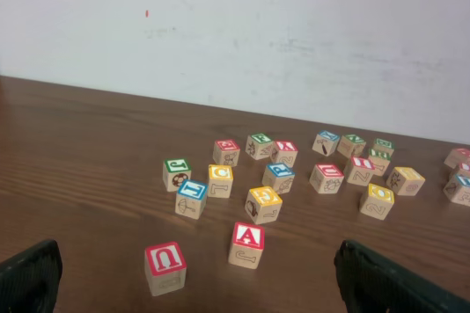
How far should the jaws open to grab the cube at (248, 237)? Answer: 30 millimetres.
What's the distance to the cube at (248, 237) from the camera position? Answer: 280 millimetres.
